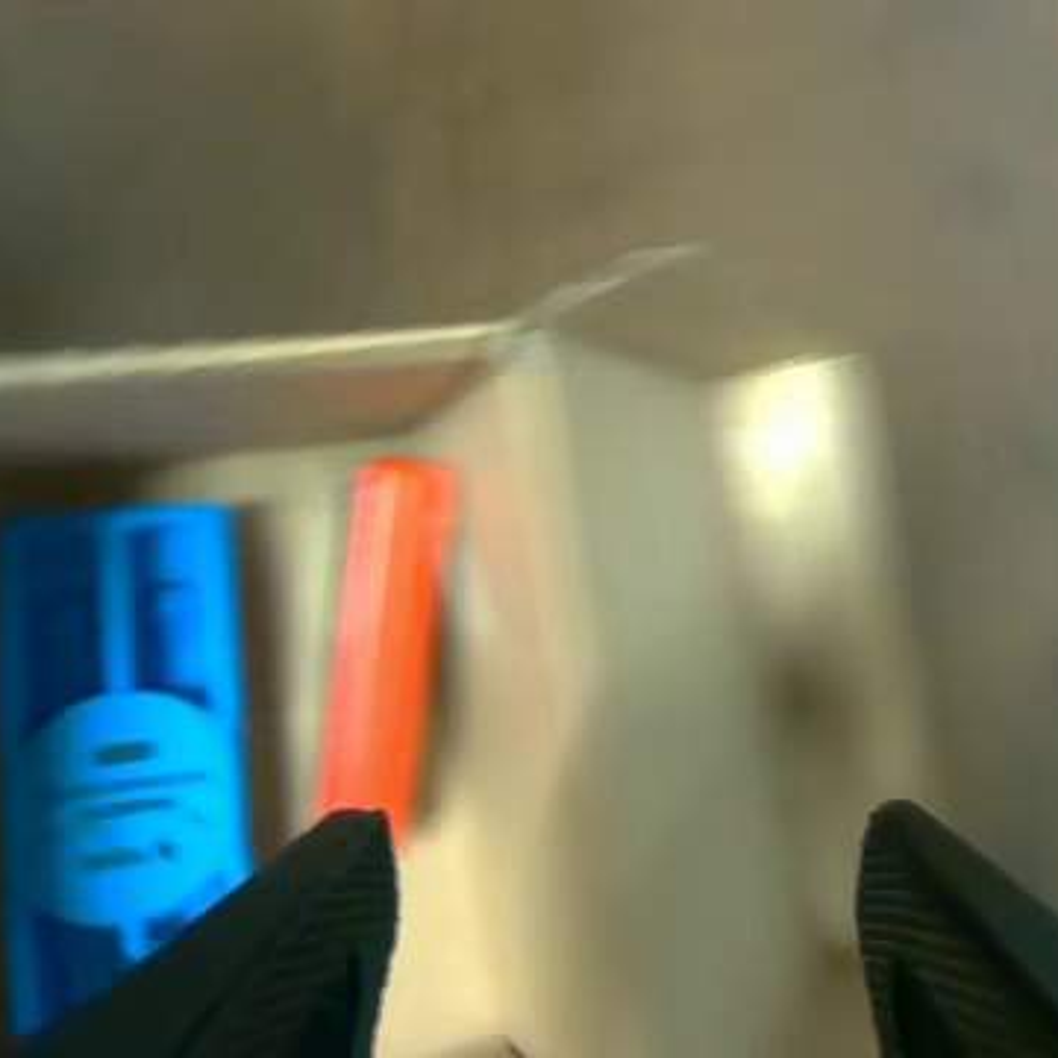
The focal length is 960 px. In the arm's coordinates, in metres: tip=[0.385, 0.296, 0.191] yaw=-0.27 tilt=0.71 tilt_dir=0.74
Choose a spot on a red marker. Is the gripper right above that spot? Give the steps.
Red marker: pixel (377, 680)
Going straight down, the gripper lands at: (348, 752)
Offset right in the image ≈ 0.005 m
Offset up in the image ≈ 0.018 m
Image right, in the arm's axes = (cos(yaw), sin(yaw)) = (cos(-0.27), sin(-0.27)) = (0.964, -0.267)
Image up, in the arm's axes = (-sin(yaw), cos(yaw)) = (0.267, 0.964)
Move = offset right × image right + offset up × image up = 0.005 × (0.964, -0.267) + 0.018 × (0.267, 0.964) = (0.010, 0.016) m
New position = tip + move = (0.385, 0.296) + (0.010, 0.016) = (0.395, 0.312) m
Distance to move = √(0.010² + 0.016²) = 0.019 m
Lined up (within 0.02 m)? 0.019 < 0.02, so yes
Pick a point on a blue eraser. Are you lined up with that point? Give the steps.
Blue eraser: pixel (116, 577)
Going straight down, the gripper lands at: (348, 752)
Offset right in the image ≈ -0.057 m
Offset up in the image ≈ 0.042 m
Image right, in the arm's axes = (cos(yaw), sin(yaw)) = (cos(-0.27), sin(-0.27)) = (0.964, -0.267)
Image up, in the arm's axes = (-sin(yaw), cos(yaw)) = (0.267, 0.964)
Move = offset right × image right + offset up × image up = -0.057 × (0.964, -0.267) + 0.042 × (0.267, 0.964) = (-0.044, 0.056) m
New position = tip + move = (0.385, 0.296) + (-0.044, 0.056) = (0.341, 0.352) m
Distance to move = √((-0.044)² + 0.056²) = 0.071 m
Lined up (within 0.02 m)? 0.071 ≥ 0.02, so no
